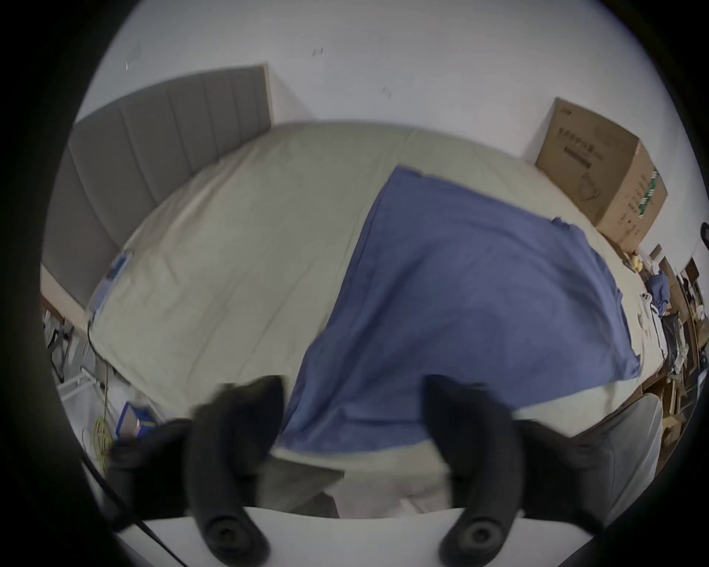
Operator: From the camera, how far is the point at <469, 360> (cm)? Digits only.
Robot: 17.6
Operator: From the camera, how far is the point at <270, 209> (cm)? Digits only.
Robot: 31.5
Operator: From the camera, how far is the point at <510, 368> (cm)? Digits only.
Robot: 16.8
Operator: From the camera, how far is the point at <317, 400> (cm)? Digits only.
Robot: 15.0
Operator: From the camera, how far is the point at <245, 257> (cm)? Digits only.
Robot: 24.9
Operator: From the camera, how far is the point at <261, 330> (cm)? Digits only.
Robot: 18.9
